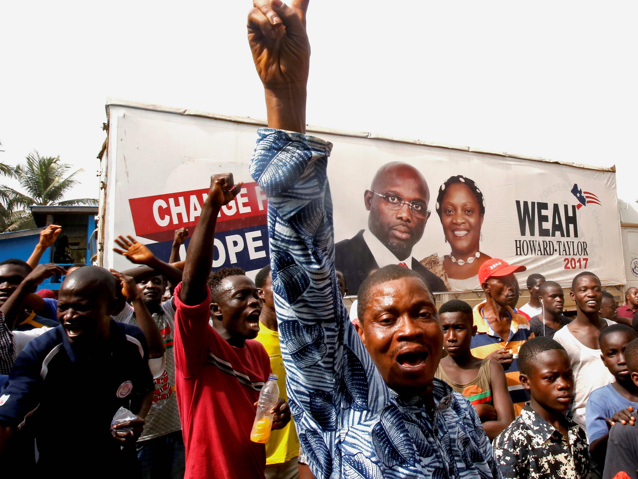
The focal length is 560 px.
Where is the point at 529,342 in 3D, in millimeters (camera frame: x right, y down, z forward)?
(1187, 579, 3076)

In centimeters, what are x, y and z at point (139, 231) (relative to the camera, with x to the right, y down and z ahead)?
(-195, -9, 635)

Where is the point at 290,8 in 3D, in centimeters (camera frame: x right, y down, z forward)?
(-5, -41, 100)

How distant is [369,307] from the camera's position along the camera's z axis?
4.22ft

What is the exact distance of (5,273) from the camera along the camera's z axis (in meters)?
3.59

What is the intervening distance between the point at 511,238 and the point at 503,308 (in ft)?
14.9

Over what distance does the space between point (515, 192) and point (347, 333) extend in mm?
8814

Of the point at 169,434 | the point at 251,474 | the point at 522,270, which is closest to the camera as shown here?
the point at 251,474

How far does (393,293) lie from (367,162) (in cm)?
681

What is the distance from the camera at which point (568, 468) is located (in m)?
2.50

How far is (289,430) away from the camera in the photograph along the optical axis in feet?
9.91

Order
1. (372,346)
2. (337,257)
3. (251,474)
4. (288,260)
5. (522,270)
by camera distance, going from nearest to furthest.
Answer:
(288,260), (372,346), (251,474), (337,257), (522,270)

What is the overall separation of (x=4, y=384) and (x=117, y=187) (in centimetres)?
397

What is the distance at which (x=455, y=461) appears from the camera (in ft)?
4.06

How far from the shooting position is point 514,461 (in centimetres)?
248

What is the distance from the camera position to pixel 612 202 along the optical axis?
10.7 meters

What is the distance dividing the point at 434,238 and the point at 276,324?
211 inches

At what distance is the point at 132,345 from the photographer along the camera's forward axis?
269cm

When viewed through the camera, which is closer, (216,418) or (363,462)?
(363,462)

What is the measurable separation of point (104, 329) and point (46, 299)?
66.0 inches

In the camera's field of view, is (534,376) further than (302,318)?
Yes

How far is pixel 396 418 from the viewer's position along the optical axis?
1.13 metres

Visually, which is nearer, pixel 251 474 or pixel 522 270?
pixel 251 474
